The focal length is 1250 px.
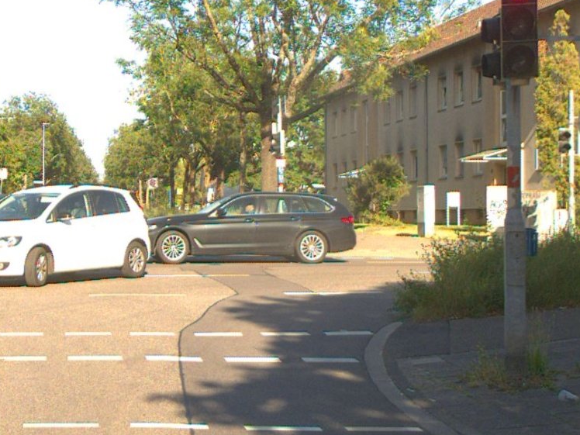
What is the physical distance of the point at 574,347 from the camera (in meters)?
11.3

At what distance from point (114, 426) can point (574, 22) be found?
36.0 meters

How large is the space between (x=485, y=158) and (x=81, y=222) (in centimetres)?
3009

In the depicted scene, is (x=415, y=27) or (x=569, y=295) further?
(x=415, y=27)

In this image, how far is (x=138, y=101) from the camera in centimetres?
7341

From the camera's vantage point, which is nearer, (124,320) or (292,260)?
(124,320)

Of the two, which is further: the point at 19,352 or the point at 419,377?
the point at 19,352

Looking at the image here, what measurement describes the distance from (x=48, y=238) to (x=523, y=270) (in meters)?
8.48

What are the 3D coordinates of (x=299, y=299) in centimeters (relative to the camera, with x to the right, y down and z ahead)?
(12, 108, 1746)

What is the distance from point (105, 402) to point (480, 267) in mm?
7162

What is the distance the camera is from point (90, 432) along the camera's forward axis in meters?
7.76

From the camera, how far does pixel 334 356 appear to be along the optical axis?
11660 mm

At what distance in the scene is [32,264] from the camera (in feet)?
64.7

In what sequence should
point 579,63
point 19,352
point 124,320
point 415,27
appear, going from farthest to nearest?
point 415,27 > point 579,63 > point 124,320 > point 19,352

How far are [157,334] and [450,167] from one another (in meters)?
41.2

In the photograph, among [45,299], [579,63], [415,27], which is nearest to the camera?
[45,299]

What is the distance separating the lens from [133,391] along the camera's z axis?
9549mm

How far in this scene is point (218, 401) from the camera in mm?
9296

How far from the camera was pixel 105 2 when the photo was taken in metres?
38.2

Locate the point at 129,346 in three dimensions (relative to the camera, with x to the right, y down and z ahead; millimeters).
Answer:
(-1533, 1179, 11919)

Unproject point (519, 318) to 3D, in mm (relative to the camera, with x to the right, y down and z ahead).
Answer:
(2414, 1013, 13703)

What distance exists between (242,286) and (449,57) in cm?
3495

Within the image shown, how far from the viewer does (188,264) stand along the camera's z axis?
26027 millimetres
